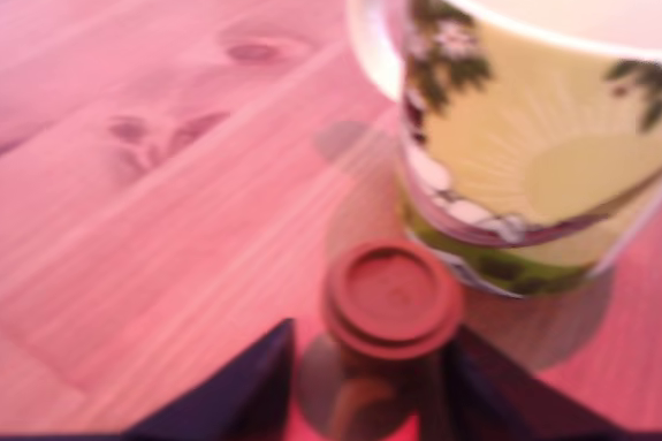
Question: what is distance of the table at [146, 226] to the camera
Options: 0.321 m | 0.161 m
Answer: 0.161 m

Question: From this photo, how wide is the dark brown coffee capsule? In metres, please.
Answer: 0.031 m

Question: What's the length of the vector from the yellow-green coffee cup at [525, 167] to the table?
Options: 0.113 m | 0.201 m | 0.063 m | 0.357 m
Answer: 0.113 m

